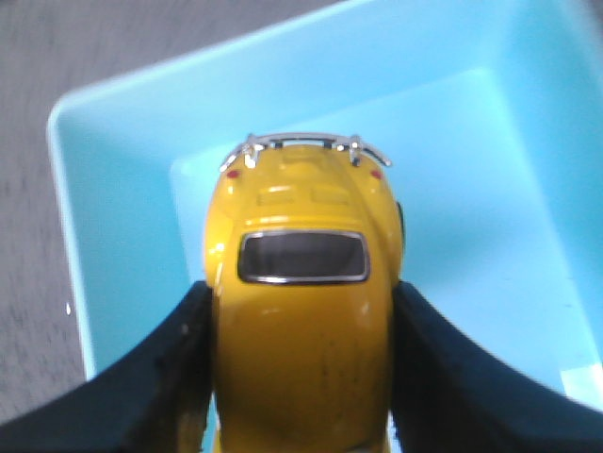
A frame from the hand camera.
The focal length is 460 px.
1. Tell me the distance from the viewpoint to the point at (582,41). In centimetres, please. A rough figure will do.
Approximately 18 cm.
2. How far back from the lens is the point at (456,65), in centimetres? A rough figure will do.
Approximately 26 cm.
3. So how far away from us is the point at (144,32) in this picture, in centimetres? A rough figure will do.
Approximately 33 cm.
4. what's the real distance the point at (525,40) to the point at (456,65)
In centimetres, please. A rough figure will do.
Approximately 5 cm.
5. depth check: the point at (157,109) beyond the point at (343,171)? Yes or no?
Yes.
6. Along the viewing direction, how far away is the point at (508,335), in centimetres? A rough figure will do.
Approximately 25 cm.
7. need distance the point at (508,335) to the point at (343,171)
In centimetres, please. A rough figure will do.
Approximately 19 cm.
